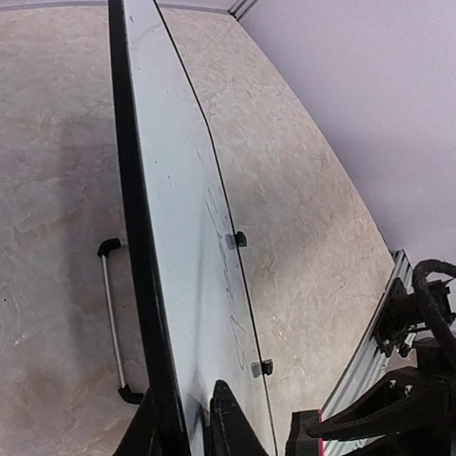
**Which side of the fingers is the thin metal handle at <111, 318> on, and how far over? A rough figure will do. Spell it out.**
Left by seven centimetres.

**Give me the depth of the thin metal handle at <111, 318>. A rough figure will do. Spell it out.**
Thirty centimetres.

